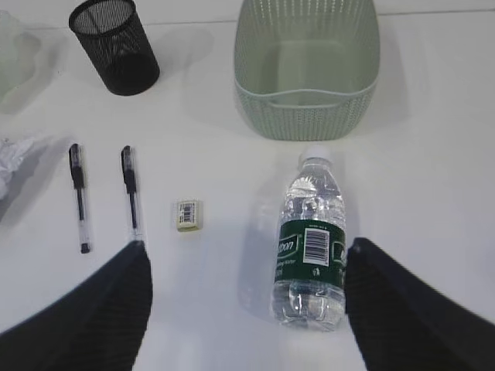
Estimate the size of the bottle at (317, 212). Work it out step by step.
Real size ≈ 17.1 cm
Endpoints: (305, 327), (325, 148)
Apparent size = √((325 - 305)² + (327 - 148)²) = 180 px
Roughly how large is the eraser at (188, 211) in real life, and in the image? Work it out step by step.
Real size ≈ 3.3 cm
Endpoints: (188, 200), (188, 230)
Apparent size = 230 - 200 = 30 px
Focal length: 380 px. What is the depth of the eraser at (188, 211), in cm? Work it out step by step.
Distance from the camera = focal length · real size / apparent size = 380 · 3.3 / 30 = 41.8 cm
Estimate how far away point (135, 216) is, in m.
0.419
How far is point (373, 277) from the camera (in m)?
0.095
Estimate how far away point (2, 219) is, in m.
0.438
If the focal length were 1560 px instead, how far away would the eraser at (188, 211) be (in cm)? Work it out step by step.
Distance from the camera = focal length · real size / apparent size = 1560 · 3.3 / 30 = 171.6 cm
